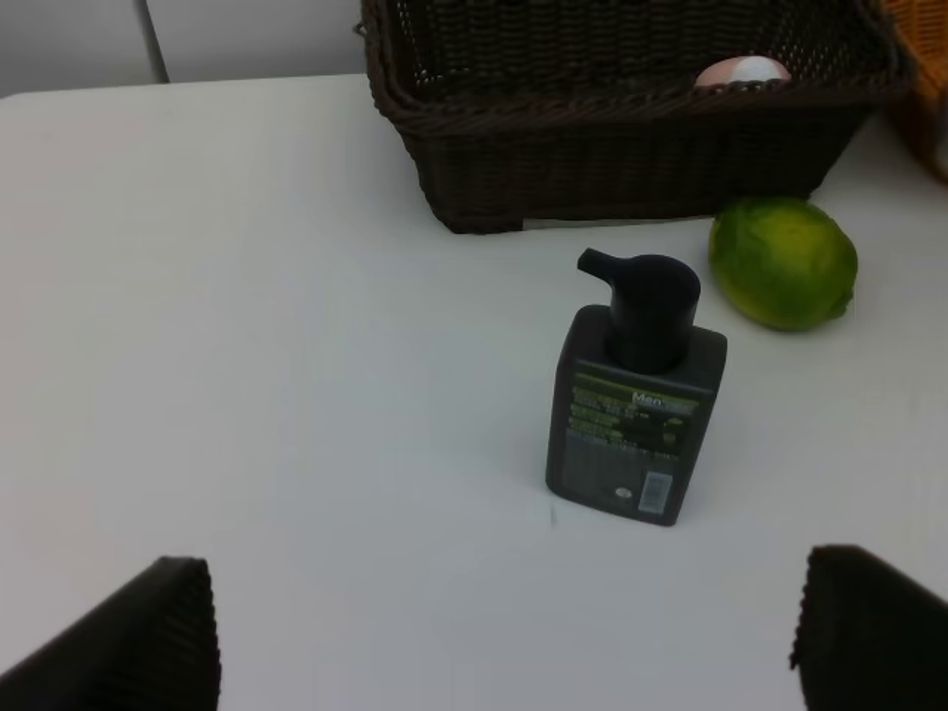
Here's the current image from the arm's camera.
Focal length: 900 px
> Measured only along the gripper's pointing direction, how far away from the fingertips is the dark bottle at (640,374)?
roughly 21.5 cm
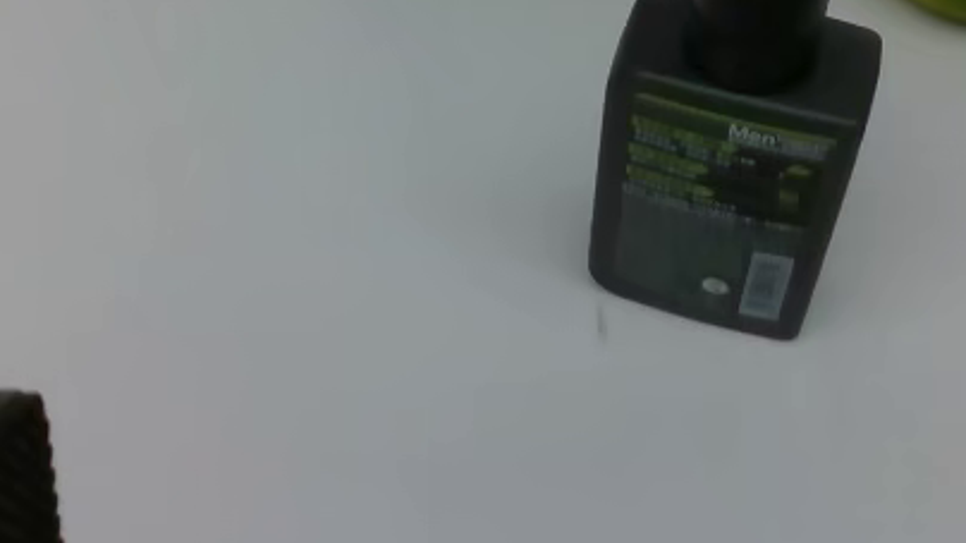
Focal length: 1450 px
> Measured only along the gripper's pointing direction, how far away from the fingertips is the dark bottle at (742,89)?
roughly 21.4 cm
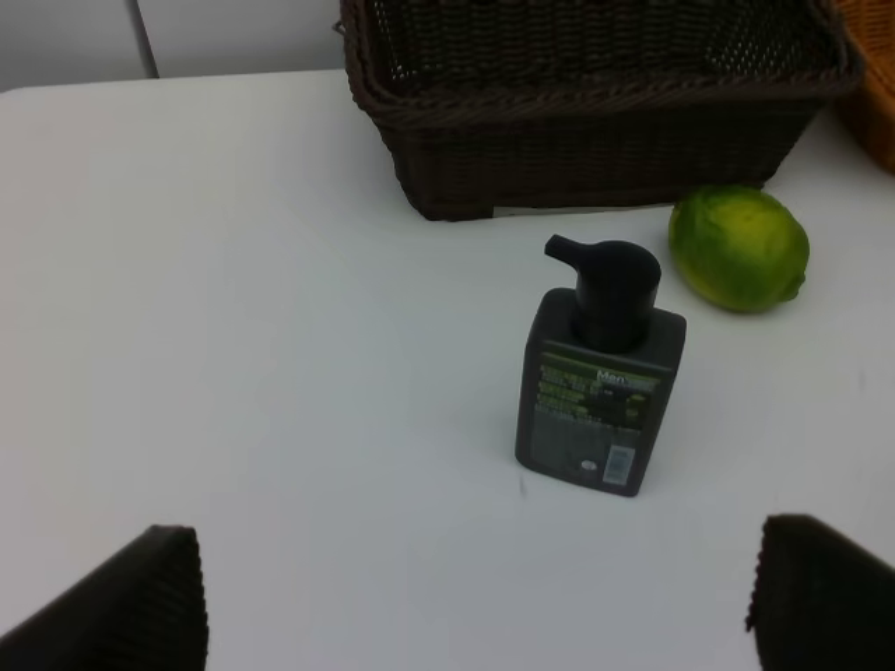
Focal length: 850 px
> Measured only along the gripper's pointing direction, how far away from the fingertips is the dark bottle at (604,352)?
roughly 21.4 cm
